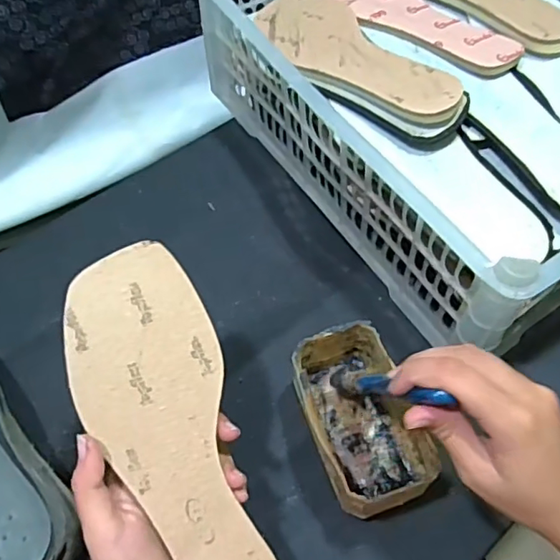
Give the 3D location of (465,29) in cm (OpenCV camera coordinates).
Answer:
(16.7, -22.5, 48.7)

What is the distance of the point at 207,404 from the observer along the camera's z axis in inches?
13.29

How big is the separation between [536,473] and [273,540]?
212 mm

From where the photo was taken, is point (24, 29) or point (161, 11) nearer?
point (24, 29)

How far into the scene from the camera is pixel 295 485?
421 mm

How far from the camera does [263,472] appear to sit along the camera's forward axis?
42.5 cm

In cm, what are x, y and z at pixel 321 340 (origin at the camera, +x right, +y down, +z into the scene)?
(3.1, 4.6, 41.5)

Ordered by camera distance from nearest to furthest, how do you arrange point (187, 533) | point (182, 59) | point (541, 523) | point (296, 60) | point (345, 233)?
1. point (541, 523)
2. point (187, 533)
3. point (296, 60)
4. point (345, 233)
5. point (182, 59)

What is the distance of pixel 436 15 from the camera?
50.5cm

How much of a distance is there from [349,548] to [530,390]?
19.7 cm

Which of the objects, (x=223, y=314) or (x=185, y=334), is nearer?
(x=185, y=334)

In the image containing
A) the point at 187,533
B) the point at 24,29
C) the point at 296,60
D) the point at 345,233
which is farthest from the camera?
the point at 24,29

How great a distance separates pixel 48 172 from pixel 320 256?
0.420 metres

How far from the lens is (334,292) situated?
0.505 m

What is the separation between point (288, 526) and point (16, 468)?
191 millimetres

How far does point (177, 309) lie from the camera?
34.1 centimetres

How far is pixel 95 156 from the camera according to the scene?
0.780m

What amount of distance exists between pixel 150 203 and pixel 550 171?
1.211 ft

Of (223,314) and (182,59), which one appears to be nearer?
(223,314)

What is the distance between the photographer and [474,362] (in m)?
0.280

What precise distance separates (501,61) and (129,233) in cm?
36.9

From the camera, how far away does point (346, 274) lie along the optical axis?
518 millimetres

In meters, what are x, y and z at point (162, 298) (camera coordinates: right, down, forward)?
(-0.070, 0.012, 0.339)
